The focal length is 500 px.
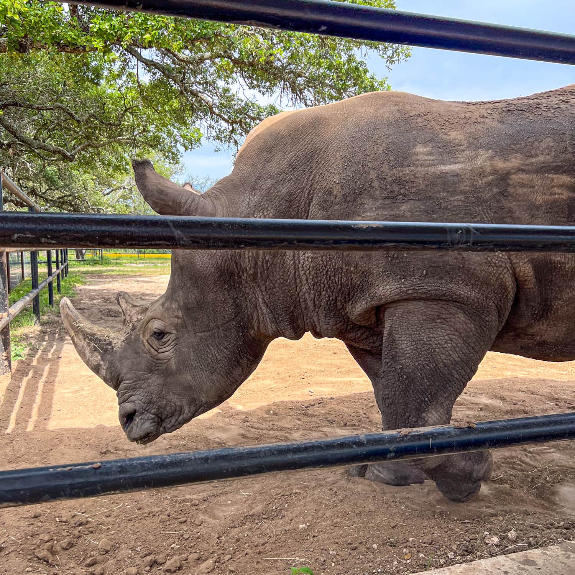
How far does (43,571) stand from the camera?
2.47m

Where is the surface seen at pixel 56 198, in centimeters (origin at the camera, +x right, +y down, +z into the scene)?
(-1082, -417, 2361)

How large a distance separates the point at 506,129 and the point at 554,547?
2022 millimetres

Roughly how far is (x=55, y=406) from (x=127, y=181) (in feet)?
137

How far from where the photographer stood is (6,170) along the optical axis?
54.3ft

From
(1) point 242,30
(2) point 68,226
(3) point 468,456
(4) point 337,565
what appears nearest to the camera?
(2) point 68,226

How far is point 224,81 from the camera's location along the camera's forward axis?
1124cm

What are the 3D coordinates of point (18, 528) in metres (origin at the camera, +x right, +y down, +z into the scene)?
(-1.51, 1.35, 2.83)

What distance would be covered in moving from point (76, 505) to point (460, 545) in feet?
7.44

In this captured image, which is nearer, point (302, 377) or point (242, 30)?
point (302, 377)

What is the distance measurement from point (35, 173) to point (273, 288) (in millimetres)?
18804

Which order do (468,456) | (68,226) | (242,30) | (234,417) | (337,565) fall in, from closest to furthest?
(68,226)
(337,565)
(468,456)
(234,417)
(242,30)

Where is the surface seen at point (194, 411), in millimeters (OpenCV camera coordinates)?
(-623, 830, 3369)

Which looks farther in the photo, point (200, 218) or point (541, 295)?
point (541, 295)

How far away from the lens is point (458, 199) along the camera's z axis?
8.59ft

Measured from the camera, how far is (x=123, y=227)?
3.40 feet

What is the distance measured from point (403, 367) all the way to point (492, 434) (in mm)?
1428

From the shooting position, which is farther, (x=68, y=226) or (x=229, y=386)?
(x=229, y=386)

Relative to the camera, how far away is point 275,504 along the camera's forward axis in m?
3.12

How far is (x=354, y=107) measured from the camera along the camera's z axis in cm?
318

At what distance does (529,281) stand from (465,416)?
2386 mm

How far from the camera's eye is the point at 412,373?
105 inches

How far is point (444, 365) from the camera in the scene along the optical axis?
264 centimetres
